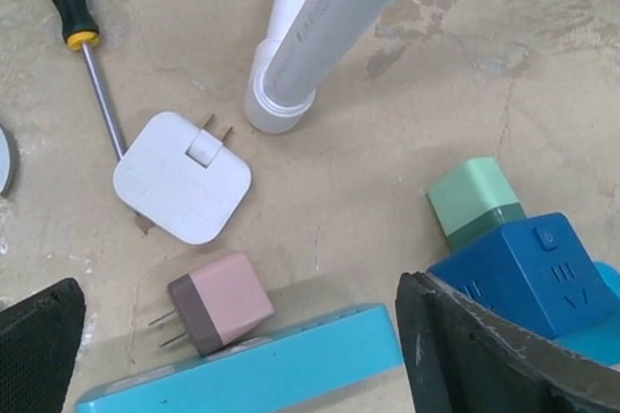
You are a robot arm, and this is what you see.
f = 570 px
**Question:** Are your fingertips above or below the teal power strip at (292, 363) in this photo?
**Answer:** In the photo, the fingertips are above the teal power strip at (292, 363).

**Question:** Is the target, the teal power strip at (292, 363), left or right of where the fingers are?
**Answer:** My answer: right.

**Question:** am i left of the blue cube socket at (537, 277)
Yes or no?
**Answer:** Yes.

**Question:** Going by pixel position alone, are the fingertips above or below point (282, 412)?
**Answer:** In the image, the fingertips are above point (282, 412).

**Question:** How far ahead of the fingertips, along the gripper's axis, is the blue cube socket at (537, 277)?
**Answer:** 6.8 centimeters more.

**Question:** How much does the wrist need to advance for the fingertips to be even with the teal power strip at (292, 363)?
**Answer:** 3.8 centimeters ahead.

